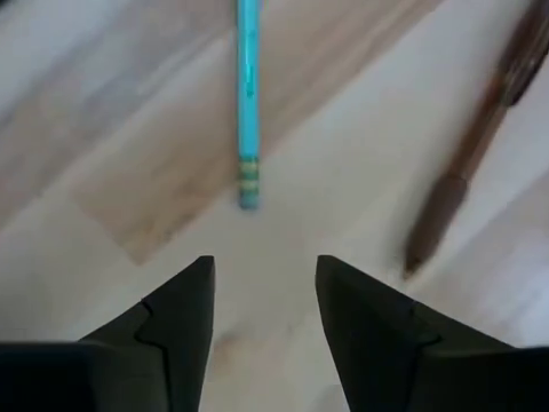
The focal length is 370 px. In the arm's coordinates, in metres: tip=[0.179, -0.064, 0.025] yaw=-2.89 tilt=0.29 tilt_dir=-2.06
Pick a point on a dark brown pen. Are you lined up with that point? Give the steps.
Dark brown pen: at (477, 136)
Where the gripper would land: (240, 243)
Gap right in the picture ~ 0.104 m
Gap up in the picture ~ 0.042 m
Picture right, in the arm's axes = (cos(yaw), sin(yaw)) = (cos(-2.89), sin(-2.89)) = (-0.969, -0.249)
Picture up, in the arm's axes = (-sin(yaw), cos(yaw)) = (0.249, -0.969)
Move = gap right * picture right + gap up * picture up = 0.104 * (-0.969, -0.249) + 0.042 * (0.249, -0.969) = (-0.090, -0.067) m
New position = tip + move = (0.179, -0.064) + (-0.090, -0.067) = (0.089, -0.131) m
Distance to move = sqrt((-0.090)**2 + (-0.067)**2) = 0.112 m
Lined up (within 0.02 m)? 0.112 >= 0.02, so no
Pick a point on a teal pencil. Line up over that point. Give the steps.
Teal pencil: at (247, 103)
Where the gripper would land: (240, 243)
Gap right in the picture ~ 0.001 m
Gap up in the picture ~ 0.053 m
Picture right, in the arm's axes = (cos(yaw), sin(yaw)) = (cos(-2.89), sin(-2.89)) = (-0.969, -0.249)
Picture up, in the arm's axes = (-sin(yaw), cos(yaw)) = (0.249, -0.969)
Move = gap right * picture right + gap up * picture up = 0.001 * (-0.969, -0.249) + 0.053 * (0.249, -0.969) = (0.012, -0.052) m
New position = tip + move = (0.179, -0.064) + (0.012, -0.052) = (0.191, -0.116) m
Distance to move = sqrt(0.012**2 + (-0.052)**2) = 0.053 m
Already lined up (within 0.02 m)? 0.053 >= 0.02, so no
